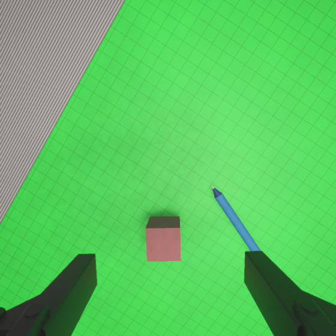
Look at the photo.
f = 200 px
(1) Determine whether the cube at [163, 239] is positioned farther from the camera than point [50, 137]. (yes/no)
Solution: no
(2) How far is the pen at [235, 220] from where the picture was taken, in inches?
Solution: 8.4
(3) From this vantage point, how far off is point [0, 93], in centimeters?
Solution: 97.4
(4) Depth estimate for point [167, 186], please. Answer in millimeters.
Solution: 222
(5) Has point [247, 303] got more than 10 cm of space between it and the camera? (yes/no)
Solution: yes
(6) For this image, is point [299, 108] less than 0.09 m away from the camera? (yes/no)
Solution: no
